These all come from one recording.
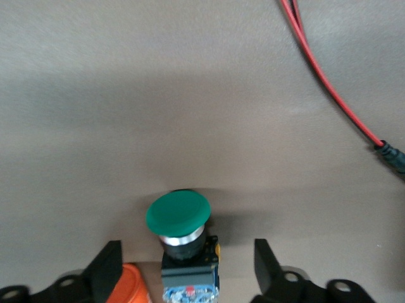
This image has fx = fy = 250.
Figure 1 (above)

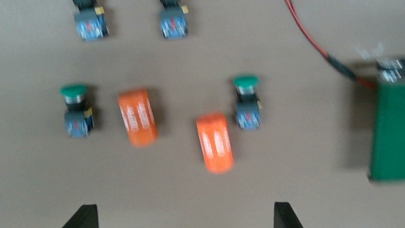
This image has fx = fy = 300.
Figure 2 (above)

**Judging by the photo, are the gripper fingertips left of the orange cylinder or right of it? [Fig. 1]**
Right

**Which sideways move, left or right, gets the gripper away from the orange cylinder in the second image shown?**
Right

